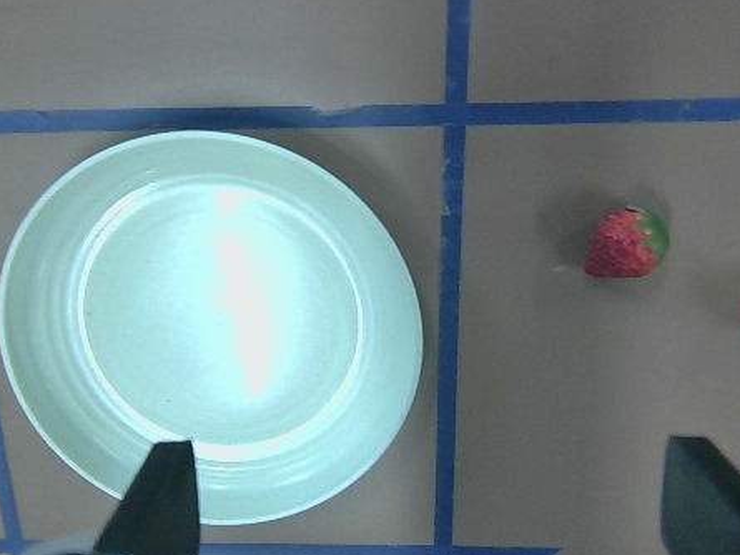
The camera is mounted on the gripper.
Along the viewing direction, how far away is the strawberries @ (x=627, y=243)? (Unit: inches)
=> 13.0
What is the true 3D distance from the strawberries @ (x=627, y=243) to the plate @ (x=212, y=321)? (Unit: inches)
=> 7.6
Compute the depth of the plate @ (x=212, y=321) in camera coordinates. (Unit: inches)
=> 14.7
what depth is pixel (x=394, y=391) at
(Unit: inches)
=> 14.4
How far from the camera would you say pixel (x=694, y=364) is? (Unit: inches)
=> 14.8
